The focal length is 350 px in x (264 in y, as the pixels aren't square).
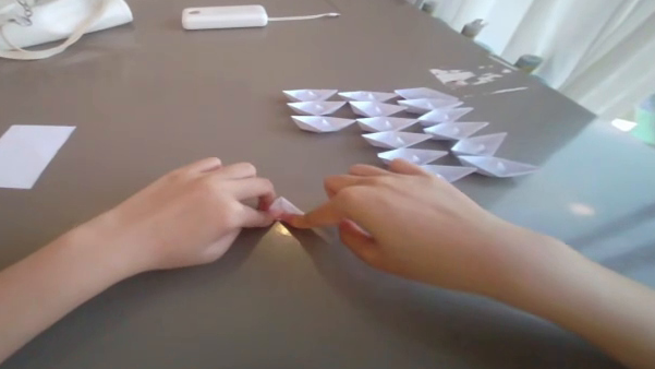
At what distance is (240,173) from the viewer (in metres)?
0.253

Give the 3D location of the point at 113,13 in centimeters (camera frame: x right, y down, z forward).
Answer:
(-34.1, -36.6, 44.4)

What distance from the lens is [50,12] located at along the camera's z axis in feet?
1.295

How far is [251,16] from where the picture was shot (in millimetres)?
519

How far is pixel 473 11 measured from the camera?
1.326m

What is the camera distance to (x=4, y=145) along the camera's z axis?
0.286m

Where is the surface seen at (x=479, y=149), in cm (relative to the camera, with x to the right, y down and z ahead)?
(13.8, -4.9, 38.2)

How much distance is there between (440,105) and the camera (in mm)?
423

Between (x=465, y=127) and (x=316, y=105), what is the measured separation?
151 mm

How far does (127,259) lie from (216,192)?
0.240 ft

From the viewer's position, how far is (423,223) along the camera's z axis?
0.227 meters

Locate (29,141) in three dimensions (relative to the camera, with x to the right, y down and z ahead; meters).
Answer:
(-0.306, -0.049, 0.296)

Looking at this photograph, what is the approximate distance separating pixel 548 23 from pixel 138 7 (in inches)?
47.19

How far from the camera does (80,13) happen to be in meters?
0.414

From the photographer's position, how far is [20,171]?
27.2cm
